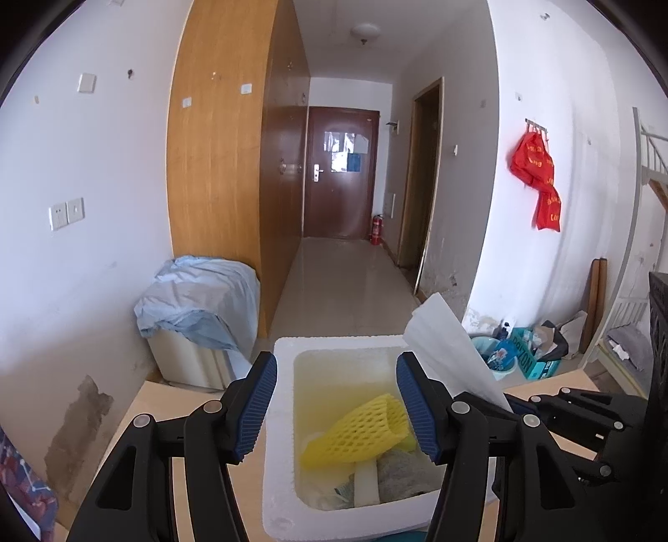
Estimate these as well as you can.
Query: Along the camera's depth axis, how much farther is the spot at pixel (x=519, y=234) than the spot at pixel (x=442, y=421)? Answer in inches. Just the number.
Result: 47.1
Query: Tell me the distance from the viewpoint to the spot at pixel (x=230, y=369). Answer in inches. Just the number.
Result: 46.4
Query: Could you estimate how far the spot at pixel (x=218, y=258) is from the camera? Answer in inches. Just the number.
Result: 55.1
Query: Which is further off, the spot at pixel (x=301, y=180) or the spot at pixel (x=494, y=198)?
Result: spot at pixel (x=301, y=180)
